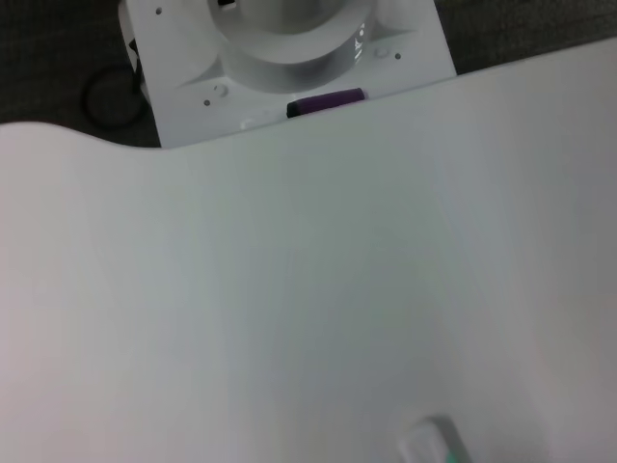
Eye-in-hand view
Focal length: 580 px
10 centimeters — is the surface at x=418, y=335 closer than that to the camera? No
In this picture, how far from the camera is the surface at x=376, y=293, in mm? 216 millimeters
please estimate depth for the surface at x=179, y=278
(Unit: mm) 215 millimeters
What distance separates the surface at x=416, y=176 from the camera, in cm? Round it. 22 centimeters
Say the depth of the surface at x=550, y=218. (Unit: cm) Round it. 22 centimeters
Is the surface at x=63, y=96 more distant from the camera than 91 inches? No
